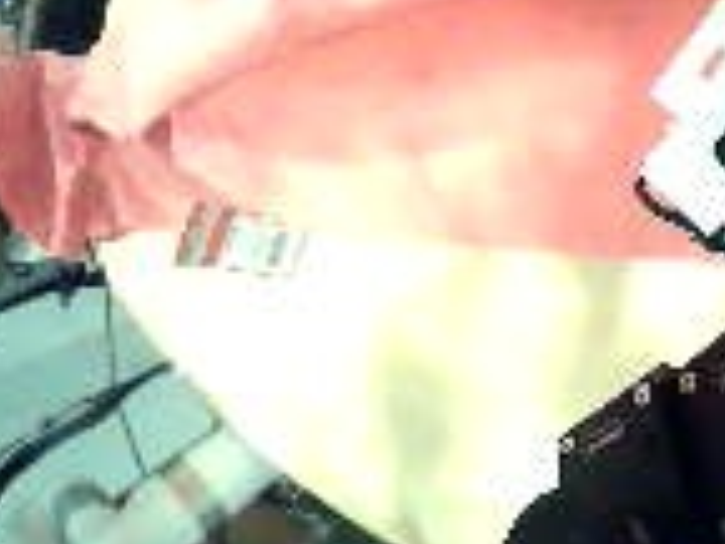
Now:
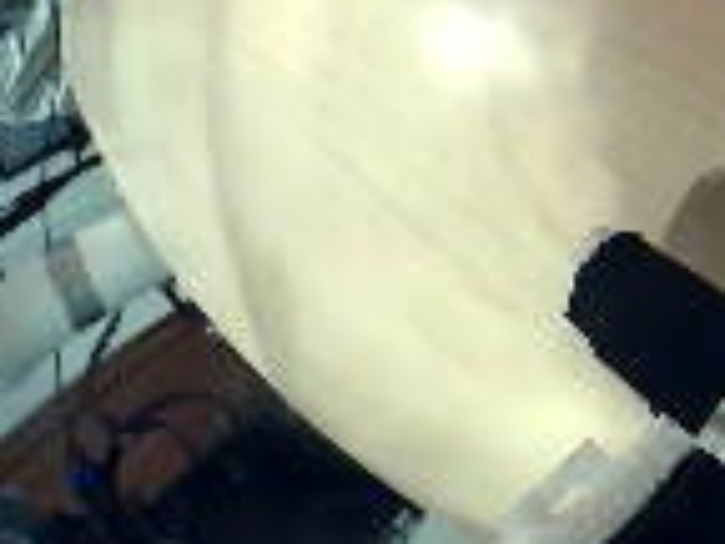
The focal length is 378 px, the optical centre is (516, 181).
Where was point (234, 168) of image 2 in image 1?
[474, 462]
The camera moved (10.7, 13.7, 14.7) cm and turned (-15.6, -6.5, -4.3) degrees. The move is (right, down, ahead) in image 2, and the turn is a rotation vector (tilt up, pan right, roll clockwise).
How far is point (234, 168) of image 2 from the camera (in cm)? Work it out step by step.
Same point in image 1: (474, 462)
Lens distortion: too large to triangulate
Depth by eye ≈ 13.9 cm
